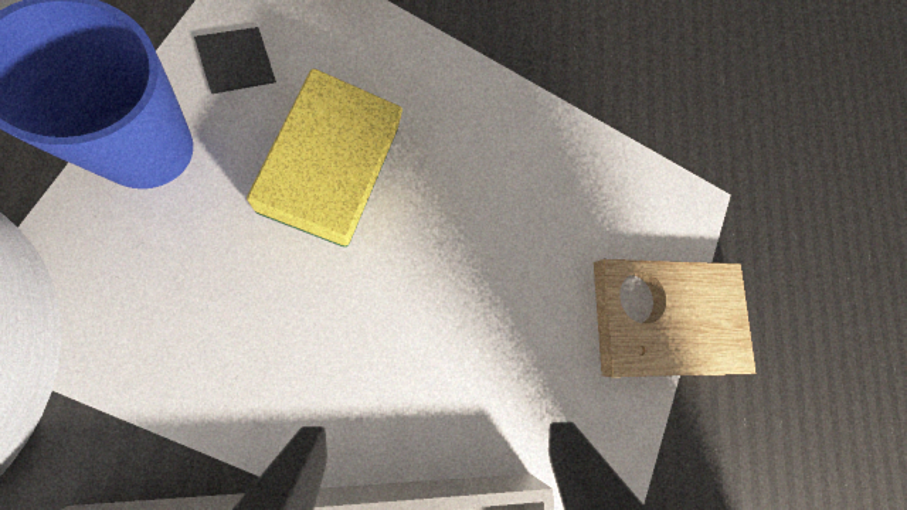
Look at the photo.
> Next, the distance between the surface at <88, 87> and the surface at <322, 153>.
148 millimeters
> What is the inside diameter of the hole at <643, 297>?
43 millimeters
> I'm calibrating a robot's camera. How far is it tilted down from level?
73°
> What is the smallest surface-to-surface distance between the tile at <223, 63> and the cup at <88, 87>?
28 millimeters
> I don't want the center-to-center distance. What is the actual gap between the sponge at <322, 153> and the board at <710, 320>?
191 millimeters
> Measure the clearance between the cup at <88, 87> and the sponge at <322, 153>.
50 millimeters
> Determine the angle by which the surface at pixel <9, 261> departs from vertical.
6°
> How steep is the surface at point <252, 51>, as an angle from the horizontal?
0°
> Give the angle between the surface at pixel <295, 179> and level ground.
0°
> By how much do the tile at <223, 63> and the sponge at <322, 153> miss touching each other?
27 millimeters
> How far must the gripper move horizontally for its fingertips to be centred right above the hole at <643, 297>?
220 millimeters
